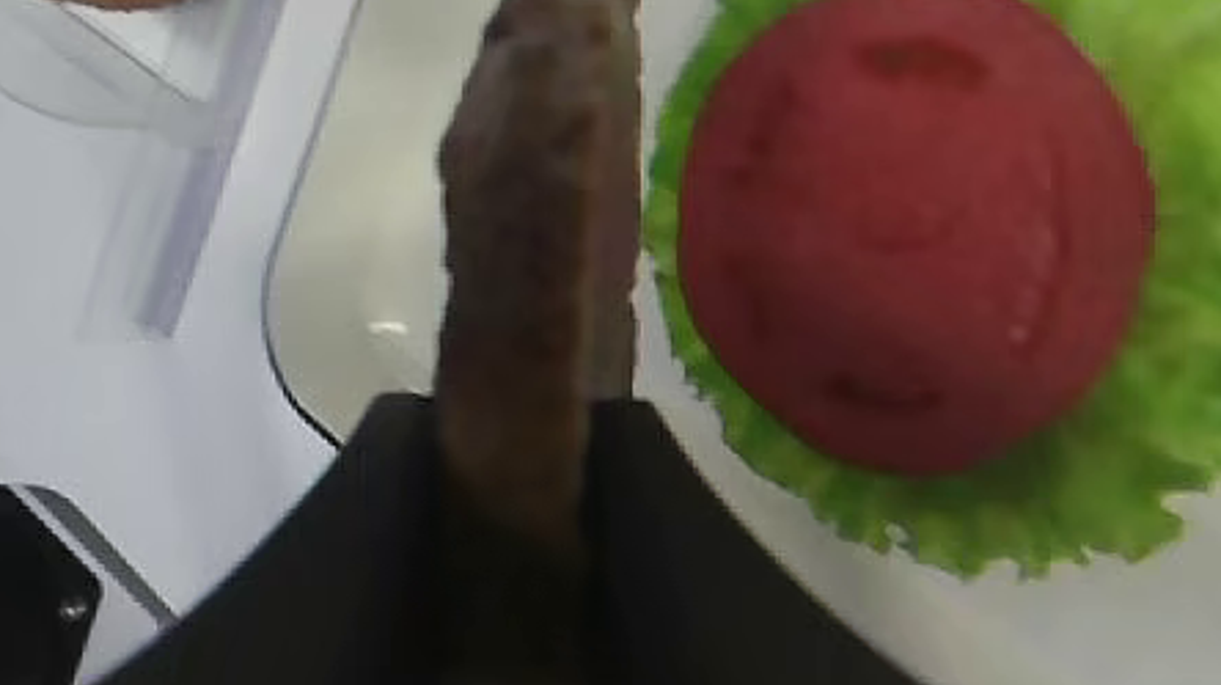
1. What's the minimum gripper opening that fits around the red tomato slice?
Options: 17.2cm | 11.8cm | 8.1cm
8.1cm
2. what depth is the lettuce at
Options: 42.4cm | 20.4cm | 9.8cm
20.4cm
